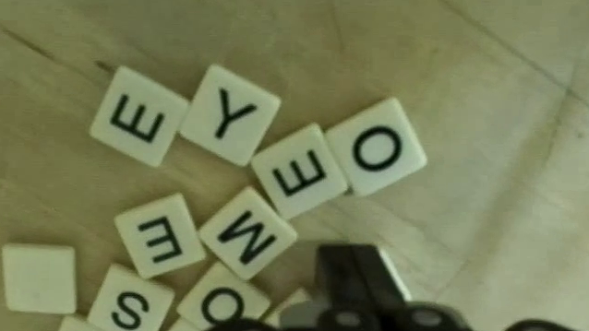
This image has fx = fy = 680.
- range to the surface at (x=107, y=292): 6.8 inches
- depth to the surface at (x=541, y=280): 7.1 inches
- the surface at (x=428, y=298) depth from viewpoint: 7.1 inches
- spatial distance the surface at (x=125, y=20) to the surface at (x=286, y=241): 2.6 inches
